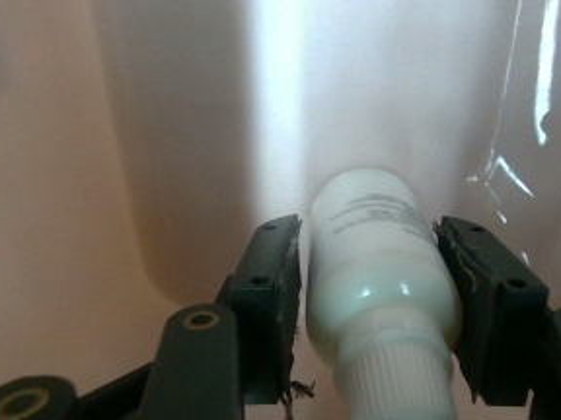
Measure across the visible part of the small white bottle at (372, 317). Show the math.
Actual size ≈ 2.8 cm
Edges: (306, 317), (460, 317)
Size in pixels = 460 − 306 = 154 px
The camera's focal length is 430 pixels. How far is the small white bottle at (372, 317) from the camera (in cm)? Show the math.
Distance from the camera = focal length × actual size / size in pixels = 430 × 2.8 / 154 = 7.8 cm
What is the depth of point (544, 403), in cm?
6.8
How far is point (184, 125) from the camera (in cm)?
11.4
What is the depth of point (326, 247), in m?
0.084
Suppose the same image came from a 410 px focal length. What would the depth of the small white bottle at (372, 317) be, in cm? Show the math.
Distance from the camera = focal length × actual size / size in pixels = 410 × 2.8 / 154 = 7.5 cm
